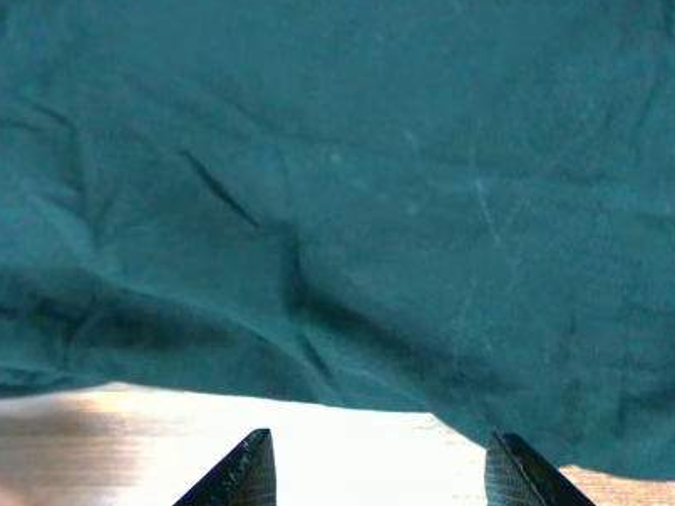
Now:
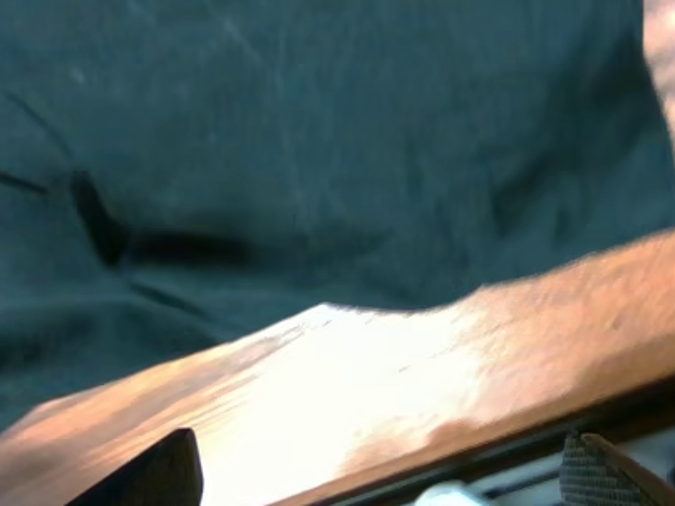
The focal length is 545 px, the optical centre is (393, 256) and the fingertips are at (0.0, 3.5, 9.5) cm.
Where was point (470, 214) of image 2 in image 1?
[596, 403]
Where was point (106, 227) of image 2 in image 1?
[295, 276]
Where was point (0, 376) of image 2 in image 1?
[130, 350]
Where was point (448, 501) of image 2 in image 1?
out of view
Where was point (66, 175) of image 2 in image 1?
[277, 220]
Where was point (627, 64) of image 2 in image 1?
out of view
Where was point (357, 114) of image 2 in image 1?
[541, 288]
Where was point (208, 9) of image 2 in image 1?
[469, 164]
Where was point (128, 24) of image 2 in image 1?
[397, 144]
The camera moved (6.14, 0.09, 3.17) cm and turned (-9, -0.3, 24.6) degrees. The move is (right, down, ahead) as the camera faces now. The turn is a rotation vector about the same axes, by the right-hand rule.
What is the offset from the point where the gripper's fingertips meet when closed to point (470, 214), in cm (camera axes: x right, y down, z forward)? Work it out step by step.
Match in image 1: (596, 403)
Lens distortion: small
Corrected for the turn = (596, 403) rotated by (9, 0.3, -24.6) degrees = (620, 221)
Disparity in x = 620 - 470 = 150 px
Pixels from centre = 620 - 393 = 227 px
Depth = (focal length * move right - pixels from centre * move ahead) / disparity = (545 * 6.14 - 227 * 3.17) / 150 = (3346.3 - 719.59) / 150 = 2626.71 / 150 = 17.5 cm
Right of the camera = (x - centre x) * depth / focal length = (470 - 393) * 17.5 / 545 = 2.5 cm
Down from the camera = (y - centre y) * depth / focal length = (214 - 256) * 17.5 / 545 = -1.3 cm
From the fingertips = (right, down, depth) - fingertips = (2.5, -1.3, 17.5) - (0.0, 3.5, 9.5) = (2.5, -4.8, 8.0) cm
If I closed now, would that point be between the fingertips? no
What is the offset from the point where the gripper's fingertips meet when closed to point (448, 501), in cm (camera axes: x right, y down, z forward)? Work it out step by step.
Match in image 1: out of view, so can't triangulate
Depth ~ 25.2 cm
Right of the camera = (x - centre x) * depth / focal length = (448 - 393) * 25.2 / 545 = 2.5 cm
Down from the camera = (y - centre y) * depth / focal length = (501 - 256) * 25.2 / 545 = 11.3 cm
From the fingertips = (right, down, depth) - fingertips = (2.5, 11.3, 25.2) - (0.0, 3.5, 9.5) = (2.5, 7.8, 15.7) cm
If I closed now, would that point be between the fingertips? no
